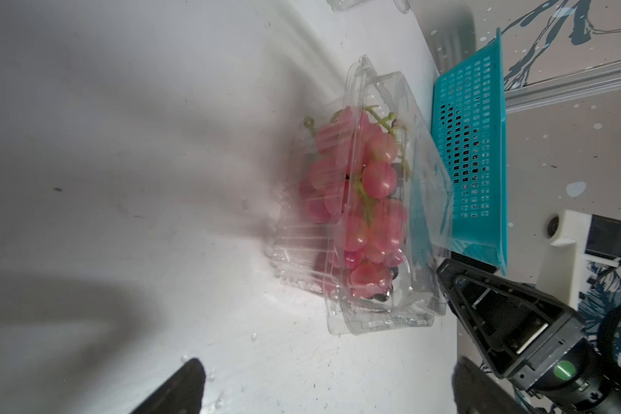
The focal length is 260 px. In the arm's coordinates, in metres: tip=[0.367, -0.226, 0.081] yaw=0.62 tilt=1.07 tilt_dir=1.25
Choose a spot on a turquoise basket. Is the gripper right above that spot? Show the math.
Turquoise basket: pixel (470, 157)
Going straight down, the gripper lands at: (222, 335)
Offset right in the image: about 0.359 m
Offset up in the image: about 0.165 m
Image right, in the arm's axes = (cos(yaw), sin(yaw)) = (cos(0.62), sin(0.62)) = (0.814, 0.581)
Image up, in the arm's axes = (-sin(yaw), cos(yaw)) = (-0.581, 0.814)
Move = offset right * image right + offset up * image up = 0.359 * (0.814, 0.581) + 0.165 * (-0.581, 0.814) = (0.196, 0.343) m
Target = tip + move = (0.367, -0.226) + (0.196, 0.343) = (0.563, 0.117) m
Length of the move = sqrt(0.196^2 + 0.343^2) = 0.395 m
Lined up (within 0.02 m)? 0.395 >= 0.02, so no
